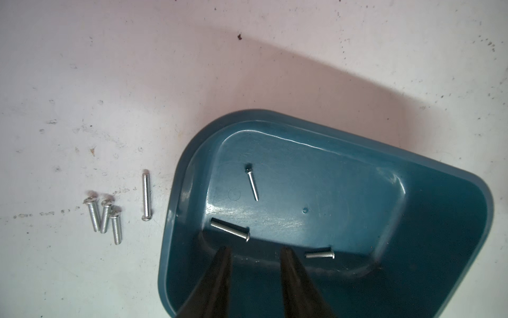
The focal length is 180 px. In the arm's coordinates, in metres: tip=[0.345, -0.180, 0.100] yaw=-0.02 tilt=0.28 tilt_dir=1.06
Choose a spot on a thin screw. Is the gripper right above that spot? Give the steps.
Thin screw: at (252, 184)
Where the gripper would land: (243, 189)
Offset right in the image: about 0.009 m
Offset up in the image: about 0.004 m
Image right, in the arm's axes = (cos(yaw), sin(yaw)) = (cos(-0.02), sin(-0.02)) = (1.000, -0.020)
Image up, in the arm's axes = (-sin(yaw), cos(yaw)) = (0.020, 1.000)
Move = offset right * image right + offset up * image up = 0.009 * (1.000, -0.020) + 0.004 * (0.020, 1.000) = (0.009, 0.004) m
Target = tip + move = (0.345, -0.180) + (0.009, 0.004) = (0.354, -0.176) m
Distance to move = sqrt(0.009^2 + 0.004^2) = 0.010 m
Lined up (within 0.02 m)? 0.010 < 0.02, so yes
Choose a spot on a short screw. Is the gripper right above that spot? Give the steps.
Short screw: at (320, 255)
Where the gripper would land: (243, 189)
Offset right in the image: about 0.088 m
Offset up in the image: about -0.080 m
Image right, in the arm's axes = (cos(yaw), sin(yaw)) = (cos(-0.02), sin(-0.02)) = (1.000, -0.020)
Image up, in the arm's axes = (-sin(yaw), cos(yaw)) = (0.020, 1.000)
Move = offset right * image right + offset up * image up = 0.088 * (1.000, -0.020) + (-0.080) * (0.020, 1.000) = (0.086, -0.082) m
Target = tip + move = (0.345, -0.180) + (0.086, -0.082) = (0.431, -0.262) m
Distance to move = sqrt(0.086^2 + (-0.082)^2) = 0.119 m
Lined up (within 0.02 m)? 0.119 >= 0.02, so no
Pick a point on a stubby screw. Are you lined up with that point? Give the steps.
Stubby screw: at (230, 231)
Where the gripper would land: (243, 189)
Offset right in the image: about -0.014 m
Offset up in the image: about -0.044 m
Image right, in the arm's axes = (cos(yaw), sin(yaw)) = (cos(-0.02), sin(-0.02)) = (1.000, -0.020)
Image up, in the arm's axes = (-sin(yaw), cos(yaw)) = (0.020, 1.000)
Move = offset right * image right + offset up * image up = -0.014 * (1.000, -0.020) + (-0.044) * (0.020, 1.000) = (-0.015, -0.044) m
Target = tip + move = (0.345, -0.180) + (-0.015, -0.044) = (0.330, -0.224) m
Distance to move = sqrt((-0.015)^2 + (-0.044)^2) = 0.046 m
Lined up (within 0.02 m)? 0.046 >= 0.02, so no
